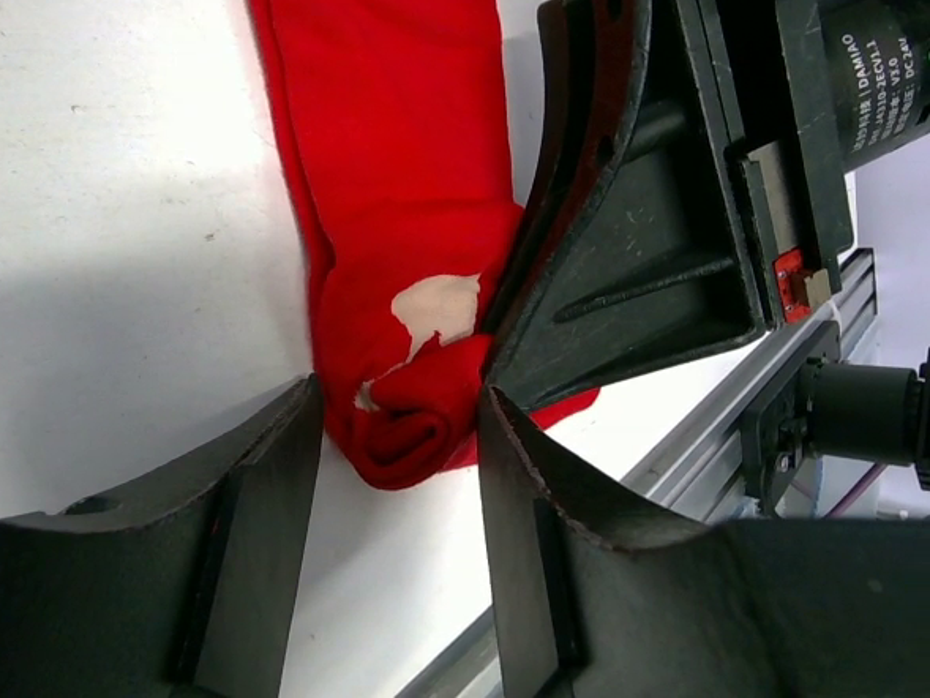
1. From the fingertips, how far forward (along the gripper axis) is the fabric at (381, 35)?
About 8.1 cm along the axis.
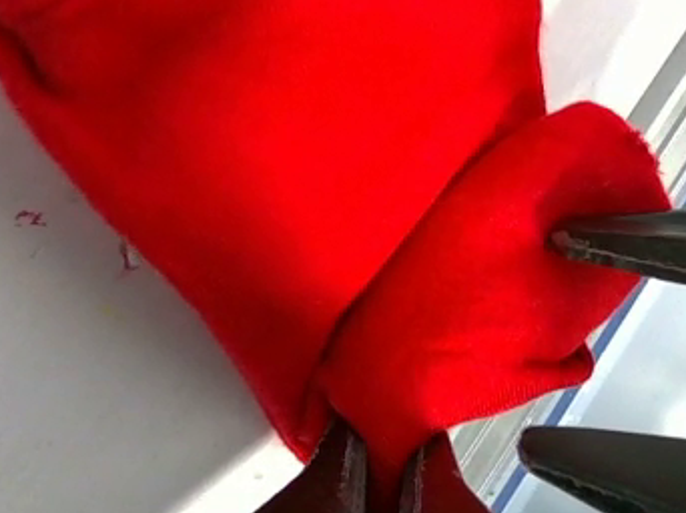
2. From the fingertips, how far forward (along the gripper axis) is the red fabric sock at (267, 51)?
About 0.9 cm along the axis.
